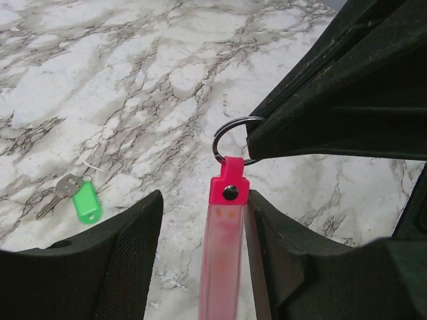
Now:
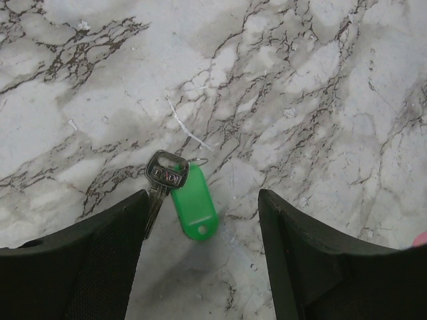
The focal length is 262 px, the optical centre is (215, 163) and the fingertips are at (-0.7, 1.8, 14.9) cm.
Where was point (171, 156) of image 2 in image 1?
[75, 178]
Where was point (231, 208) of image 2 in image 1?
[117, 202]
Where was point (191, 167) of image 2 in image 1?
[83, 183]
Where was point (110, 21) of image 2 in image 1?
[44, 121]
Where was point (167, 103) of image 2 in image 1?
[75, 152]
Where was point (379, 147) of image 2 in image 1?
[239, 149]
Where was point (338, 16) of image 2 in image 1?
[193, 83]
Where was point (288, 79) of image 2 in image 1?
[157, 124]
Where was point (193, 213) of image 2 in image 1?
[85, 207]
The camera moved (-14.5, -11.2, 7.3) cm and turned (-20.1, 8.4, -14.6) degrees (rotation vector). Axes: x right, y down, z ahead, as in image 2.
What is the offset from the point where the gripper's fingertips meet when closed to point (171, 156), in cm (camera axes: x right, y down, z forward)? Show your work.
In image 1: (75, 178)
Lens distortion: small
Corrected for the turn = (75, 178) rotated by (20.1, -8.4, 14.6) degrees = (22, 32)
Shift in x = 22 − 171 = -149 px
Pixels from centre = 22 − 215 = -193 px
Depth = (focal length × move right − pixels from centre × move ahead) ÷ shift = (262 × (-14.5) − (-193) × 7.3) ÷ (-149) = (-3799 − (-1408.9)) ÷ (-149) = -2390.1 ÷ (-149) = 16.0 cm
Right of the camera = (x − centre x) × depth ÷ focal length = (171 − 215) × 16.0 ÷ 262 = -2.7 cm
Down from the camera = (y − centre y) × depth ÷ focal length = (156 − 163) × 16.0 ÷ 262 = -0.4 cm
From the fingertips = (right, down, depth) − fingertips = (-2.7, -0.4, 16.0) − (-0.7, 1.8, 14.9) = (-2.0, -2.2, 1.1) cm
Between the fingers? no
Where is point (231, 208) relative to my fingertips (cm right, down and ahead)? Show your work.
In image 1: (117, 202)
Lens distortion: small
Corrected for the turn = (117, 202) rotated by (20.1, -8.4, 14.6) degrees = (72, 75)
Shift in x = 72 − 231 = -159 px
Pixels from centre = 72 − 215 = -143 px
Depth = (focal length × move right − pixels from centre × move ahead) ÷ shift = (262 × (-14.5) − (-143) × 7.3) ÷ (-159) = (-3799 − (-1043.9)) ÷ (-159) = -2755.1 ÷ (-159) = 17.3 cm
Right of the camera = (x − centre x) × depth ÷ focal length = (231 − 215) × 17.3 ÷ 262 = 1.1 cm
Down from the camera = (y − centre y) × depth ÷ focal length = (208 − 163) × 17.3 ÷ 262 = 3.0 cm
From the fingertips = (right, down, depth) − fingertips = (1.1, 3.0, 17.3) − (-0.7, 1.8, 14.9) = (1.8, 1.2, 2.4) cm
Between the fingers? no
